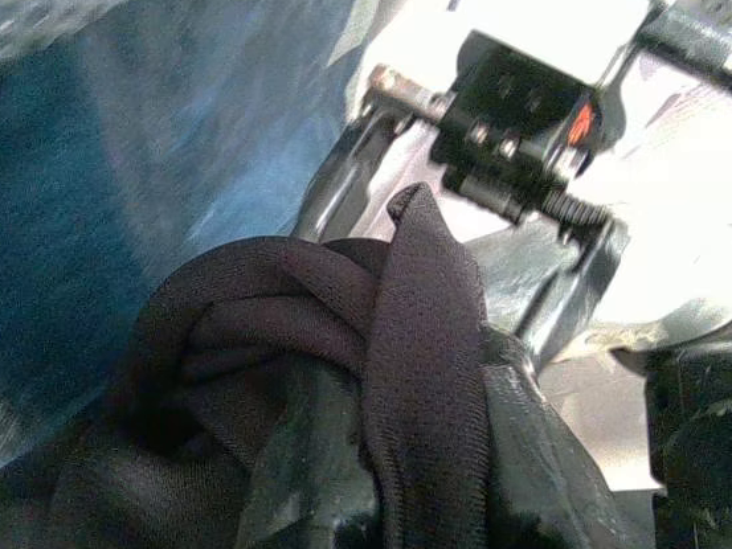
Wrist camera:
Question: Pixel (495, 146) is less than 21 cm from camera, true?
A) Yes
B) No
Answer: A)

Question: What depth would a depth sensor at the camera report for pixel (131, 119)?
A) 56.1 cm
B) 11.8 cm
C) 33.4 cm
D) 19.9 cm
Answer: D)

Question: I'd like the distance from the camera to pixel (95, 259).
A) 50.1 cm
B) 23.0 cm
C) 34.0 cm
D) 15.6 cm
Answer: B)

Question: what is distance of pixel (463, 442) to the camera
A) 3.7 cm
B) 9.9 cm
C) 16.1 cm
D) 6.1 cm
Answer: D)

